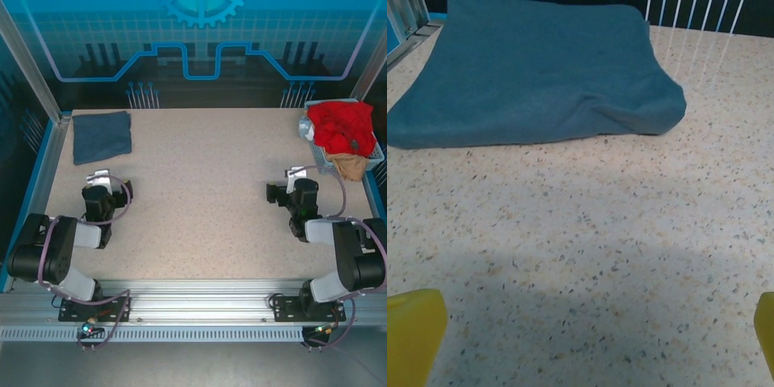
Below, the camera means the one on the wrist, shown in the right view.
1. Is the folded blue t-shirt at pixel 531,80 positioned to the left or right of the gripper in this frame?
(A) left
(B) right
(A) left
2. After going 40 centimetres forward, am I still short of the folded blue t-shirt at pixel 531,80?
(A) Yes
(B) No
(B) No
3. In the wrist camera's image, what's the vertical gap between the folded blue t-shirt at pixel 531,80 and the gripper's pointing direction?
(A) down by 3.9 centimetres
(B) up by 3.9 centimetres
(B) up by 3.9 centimetres
